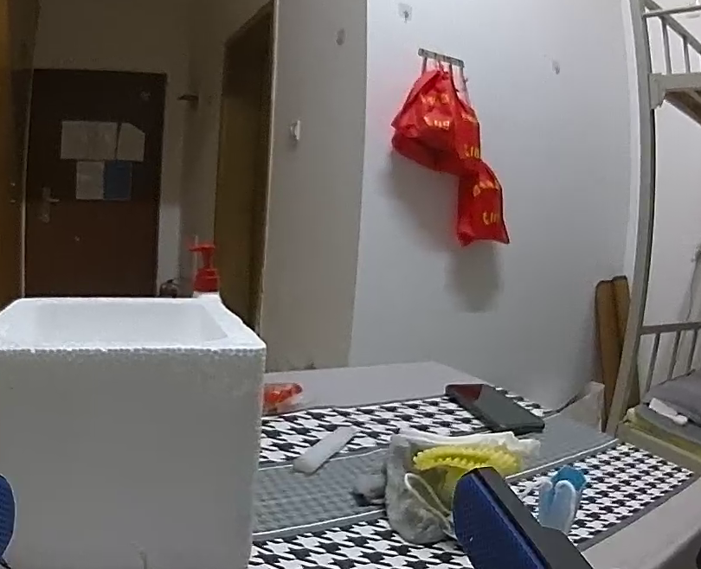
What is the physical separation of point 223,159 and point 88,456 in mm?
2937

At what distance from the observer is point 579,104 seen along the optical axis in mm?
2207

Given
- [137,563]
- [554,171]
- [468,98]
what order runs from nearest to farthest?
[137,563], [468,98], [554,171]

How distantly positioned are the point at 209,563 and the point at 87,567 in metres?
0.078

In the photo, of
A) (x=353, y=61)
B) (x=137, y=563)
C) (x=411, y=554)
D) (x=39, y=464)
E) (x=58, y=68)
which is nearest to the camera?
(x=39, y=464)

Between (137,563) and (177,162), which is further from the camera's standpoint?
(177,162)

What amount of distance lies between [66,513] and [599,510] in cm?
45.7

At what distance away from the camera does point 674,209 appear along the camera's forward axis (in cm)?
226.8

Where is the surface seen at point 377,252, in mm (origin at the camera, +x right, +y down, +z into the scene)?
(91, -103, 1749)

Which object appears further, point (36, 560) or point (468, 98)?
point (468, 98)

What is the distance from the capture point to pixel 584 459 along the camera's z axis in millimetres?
561

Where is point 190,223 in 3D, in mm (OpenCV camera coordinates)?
(-1113, -438, 3625)

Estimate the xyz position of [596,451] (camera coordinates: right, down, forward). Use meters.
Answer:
(0.314, 0.196, 0.589)

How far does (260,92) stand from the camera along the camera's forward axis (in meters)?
2.677

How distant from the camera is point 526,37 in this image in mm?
2001

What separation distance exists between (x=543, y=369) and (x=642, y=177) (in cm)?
107.1

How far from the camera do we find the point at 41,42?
10.738ft

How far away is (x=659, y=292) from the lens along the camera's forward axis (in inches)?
92.47

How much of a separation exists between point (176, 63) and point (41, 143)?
1238 mm

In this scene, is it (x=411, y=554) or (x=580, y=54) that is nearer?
(x=411, y=554)

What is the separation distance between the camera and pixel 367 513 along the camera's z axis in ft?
1.383

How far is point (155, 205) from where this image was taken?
3893 mm

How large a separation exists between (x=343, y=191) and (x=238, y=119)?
57.89 inches
